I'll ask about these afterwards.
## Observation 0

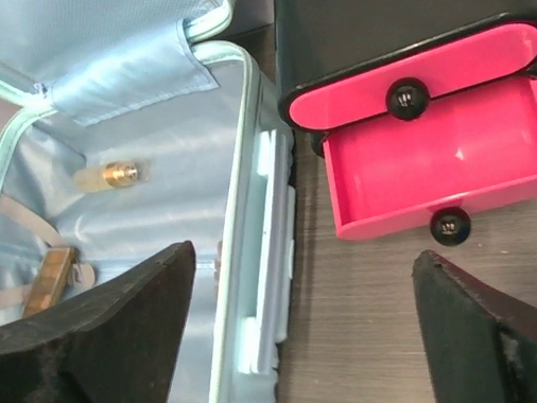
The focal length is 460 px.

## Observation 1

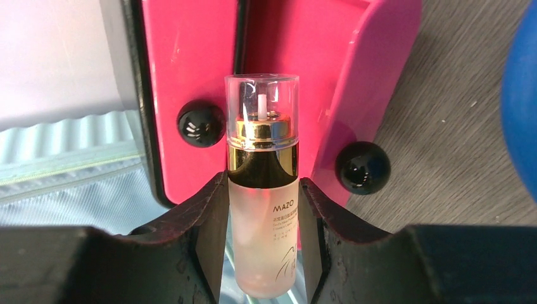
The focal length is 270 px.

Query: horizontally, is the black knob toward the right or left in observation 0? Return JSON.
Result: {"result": "right"}
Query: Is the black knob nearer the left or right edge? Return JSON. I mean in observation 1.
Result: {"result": "right"}
